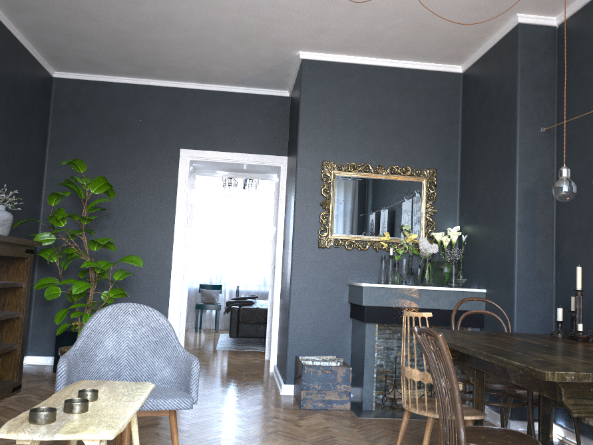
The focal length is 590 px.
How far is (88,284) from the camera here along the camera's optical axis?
4877 mm

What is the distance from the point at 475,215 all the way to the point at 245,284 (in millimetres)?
6329

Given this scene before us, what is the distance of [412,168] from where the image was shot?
5317 millimetres

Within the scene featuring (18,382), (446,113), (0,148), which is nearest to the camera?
(18,382)

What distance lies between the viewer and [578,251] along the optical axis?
3.95 meters

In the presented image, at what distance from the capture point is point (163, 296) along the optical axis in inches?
241

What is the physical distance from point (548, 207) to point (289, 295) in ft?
7.20

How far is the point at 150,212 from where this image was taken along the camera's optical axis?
6.17 metres

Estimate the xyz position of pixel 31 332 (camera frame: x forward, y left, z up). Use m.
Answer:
(5.95, 2.66, -1.11)

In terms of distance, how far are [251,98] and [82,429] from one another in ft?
16.9

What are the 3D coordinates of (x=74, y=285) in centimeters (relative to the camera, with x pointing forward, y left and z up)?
(480, 180, -51)

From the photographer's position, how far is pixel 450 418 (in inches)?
90.3

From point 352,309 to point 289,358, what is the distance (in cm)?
68

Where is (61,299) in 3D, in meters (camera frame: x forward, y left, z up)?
(6.01, 2.38, -0.78)

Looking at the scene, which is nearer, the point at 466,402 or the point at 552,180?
the point at 552,180

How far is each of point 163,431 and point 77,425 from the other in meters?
2.15

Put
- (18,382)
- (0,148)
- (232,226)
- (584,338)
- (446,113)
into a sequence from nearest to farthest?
(584,338)
(18,382)
(0,148)
(446,113)
(232,226)

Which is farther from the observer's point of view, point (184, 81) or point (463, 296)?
point (184, 81)

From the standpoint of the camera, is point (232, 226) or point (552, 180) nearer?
point (552, 180)

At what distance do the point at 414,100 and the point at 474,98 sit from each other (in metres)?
0.53

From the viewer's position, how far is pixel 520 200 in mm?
4235

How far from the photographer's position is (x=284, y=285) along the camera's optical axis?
5713 millimetres

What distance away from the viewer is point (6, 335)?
461 centimetres
